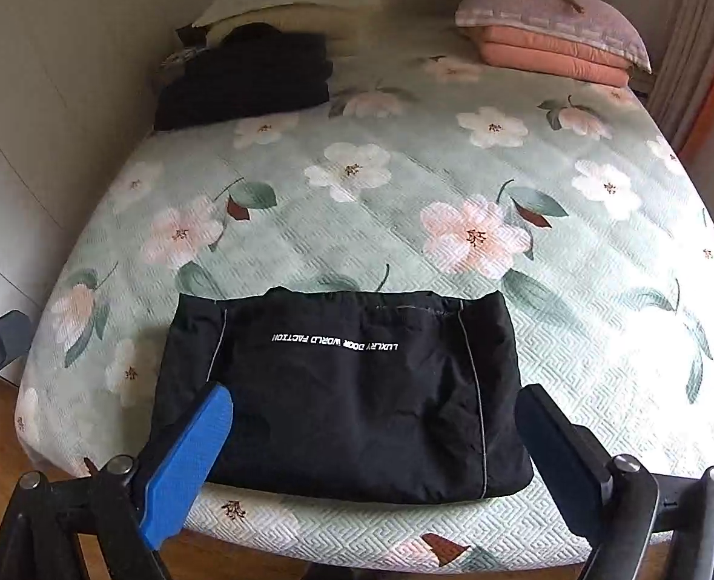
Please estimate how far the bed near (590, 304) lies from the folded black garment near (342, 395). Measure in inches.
18.1 inches.

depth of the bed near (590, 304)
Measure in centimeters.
56.6 centimeters.

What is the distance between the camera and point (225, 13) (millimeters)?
1016 millimeters.

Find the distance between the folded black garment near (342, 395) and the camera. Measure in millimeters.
442 millimeters.

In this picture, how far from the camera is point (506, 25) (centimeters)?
91.5 centimeters.

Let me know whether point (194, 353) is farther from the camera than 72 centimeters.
Nope.

